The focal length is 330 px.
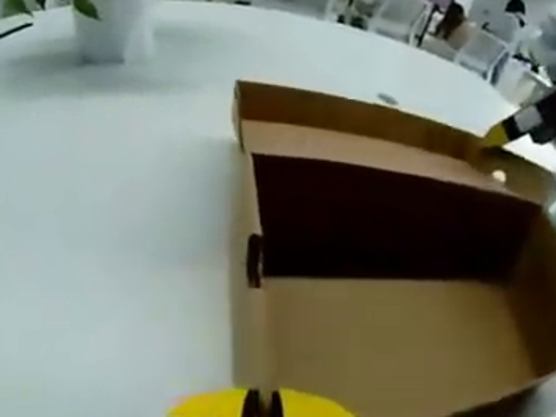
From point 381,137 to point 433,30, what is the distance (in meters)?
3.415

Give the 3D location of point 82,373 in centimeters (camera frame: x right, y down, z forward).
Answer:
(-12.1, 10.1, 16.2)

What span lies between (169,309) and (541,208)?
0.335 metres

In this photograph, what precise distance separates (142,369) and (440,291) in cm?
23.5

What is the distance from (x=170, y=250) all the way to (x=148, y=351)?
0.081 meters

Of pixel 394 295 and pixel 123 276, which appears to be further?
pixel 394 295

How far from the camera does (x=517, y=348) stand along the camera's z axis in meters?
0.220

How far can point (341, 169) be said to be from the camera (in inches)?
8.07

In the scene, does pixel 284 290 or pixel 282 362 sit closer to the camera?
pixel 282 362

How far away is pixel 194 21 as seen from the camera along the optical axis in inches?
27.24

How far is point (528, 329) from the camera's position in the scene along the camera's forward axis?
23.0 centimetres

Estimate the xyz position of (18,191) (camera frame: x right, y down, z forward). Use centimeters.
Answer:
(-24.7, -2.2, 24.6)

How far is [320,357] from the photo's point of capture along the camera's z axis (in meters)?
0.193

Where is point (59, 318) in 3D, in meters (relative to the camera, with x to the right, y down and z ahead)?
(-0.149, 0.072, 0.181)

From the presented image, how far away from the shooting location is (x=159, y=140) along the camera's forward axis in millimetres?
334

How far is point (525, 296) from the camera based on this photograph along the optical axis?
0.834ft

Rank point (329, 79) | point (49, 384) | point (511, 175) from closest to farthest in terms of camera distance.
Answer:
point (49, 384) → point (511, 175) → point (329, 79)

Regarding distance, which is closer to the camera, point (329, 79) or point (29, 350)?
point (29, 350)

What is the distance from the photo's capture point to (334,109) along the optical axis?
32.5cm

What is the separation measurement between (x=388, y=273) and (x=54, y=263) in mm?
263

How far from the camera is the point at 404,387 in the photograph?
18.4cm

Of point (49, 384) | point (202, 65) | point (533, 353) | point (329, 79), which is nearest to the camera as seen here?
point (49, 384)

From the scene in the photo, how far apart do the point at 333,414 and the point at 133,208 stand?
235 mm
